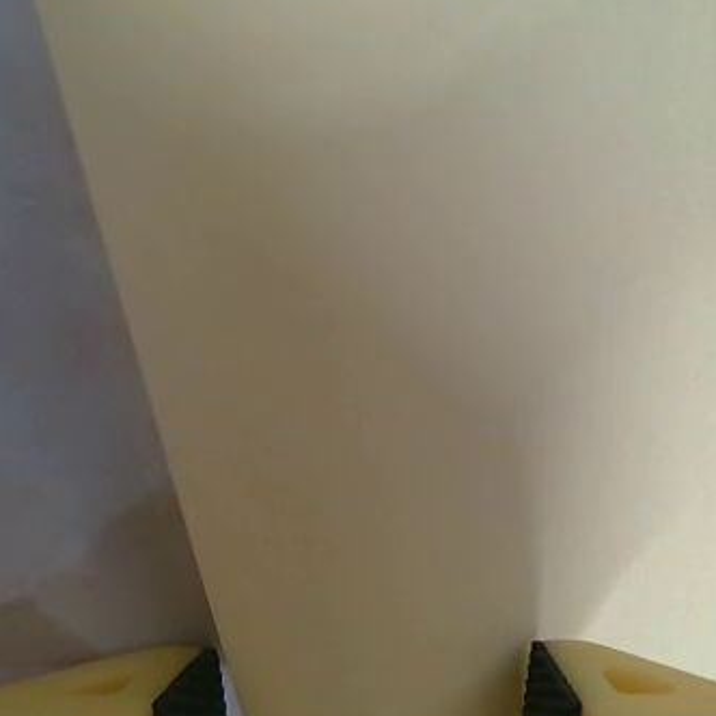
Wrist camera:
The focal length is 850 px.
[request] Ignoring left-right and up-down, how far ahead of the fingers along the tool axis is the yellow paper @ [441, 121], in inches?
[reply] It's 0.7 in.
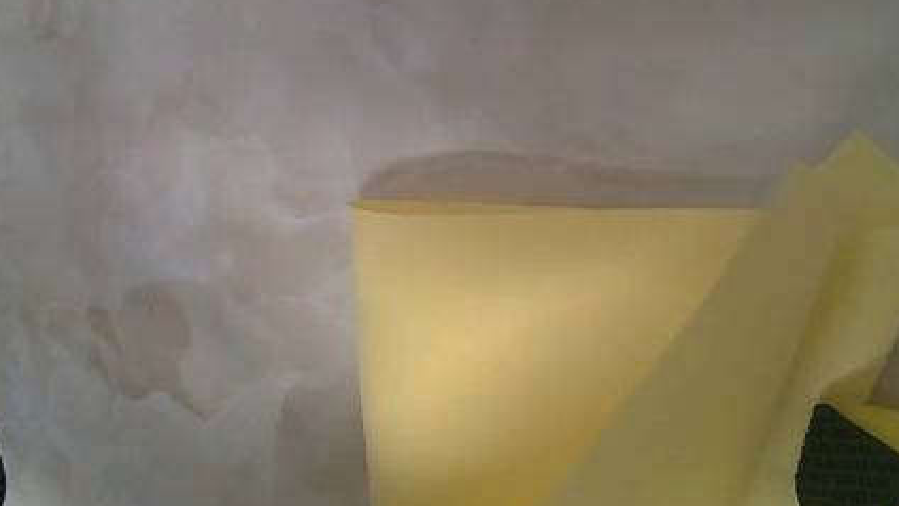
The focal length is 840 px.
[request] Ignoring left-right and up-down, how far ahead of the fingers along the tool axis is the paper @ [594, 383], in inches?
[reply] It's 0.6 in.
